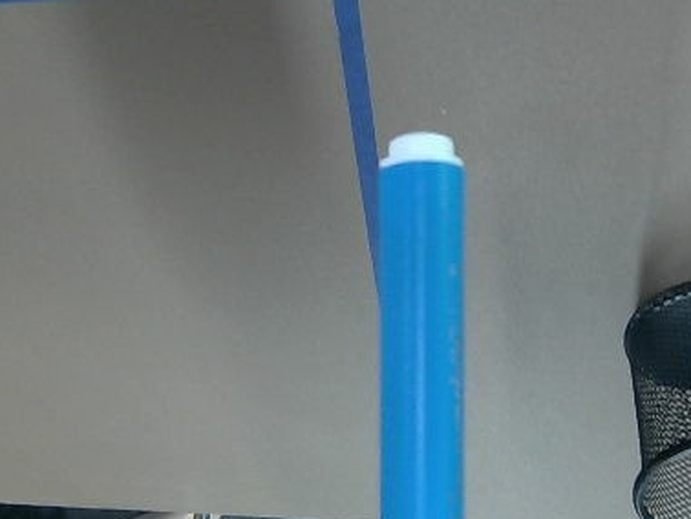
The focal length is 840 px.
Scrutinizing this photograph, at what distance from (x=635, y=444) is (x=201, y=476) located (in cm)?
28.7

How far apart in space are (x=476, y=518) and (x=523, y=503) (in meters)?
0.037

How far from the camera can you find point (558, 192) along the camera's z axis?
380mm

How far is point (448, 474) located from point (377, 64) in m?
0.252

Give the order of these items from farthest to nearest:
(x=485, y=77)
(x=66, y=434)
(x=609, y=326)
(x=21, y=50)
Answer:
1. (x=66, y=434)
2. (x=609, y=326)
3. (x=21, y=50)
4. (x=485, y=77)

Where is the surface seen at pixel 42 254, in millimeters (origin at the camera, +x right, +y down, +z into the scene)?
(-163, -2, 456)

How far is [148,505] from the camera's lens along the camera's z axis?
61.6 cm

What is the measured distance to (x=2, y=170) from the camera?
16.55 inches

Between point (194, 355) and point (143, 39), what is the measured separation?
0.200 metres

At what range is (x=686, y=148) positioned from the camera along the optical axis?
35.6cm

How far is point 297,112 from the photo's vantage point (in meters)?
0.373

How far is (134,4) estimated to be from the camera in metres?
0.351

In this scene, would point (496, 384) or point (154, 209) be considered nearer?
point (154, 209)

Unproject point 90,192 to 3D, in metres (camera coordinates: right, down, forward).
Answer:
(-0.126, -0.033, 0.421)

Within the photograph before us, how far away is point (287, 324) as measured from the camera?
1.523 ft

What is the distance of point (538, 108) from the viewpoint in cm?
35.4

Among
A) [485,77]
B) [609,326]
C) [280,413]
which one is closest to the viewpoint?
[485,77]

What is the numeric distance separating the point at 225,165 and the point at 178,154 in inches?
0.89

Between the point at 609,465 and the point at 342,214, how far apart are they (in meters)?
0.239

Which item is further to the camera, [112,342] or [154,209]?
[112,342]

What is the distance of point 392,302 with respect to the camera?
126 millimetres

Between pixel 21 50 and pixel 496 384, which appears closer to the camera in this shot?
pixel 21 50

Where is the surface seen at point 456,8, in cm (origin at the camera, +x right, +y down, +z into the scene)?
(4.3, -9.7, 33.1)
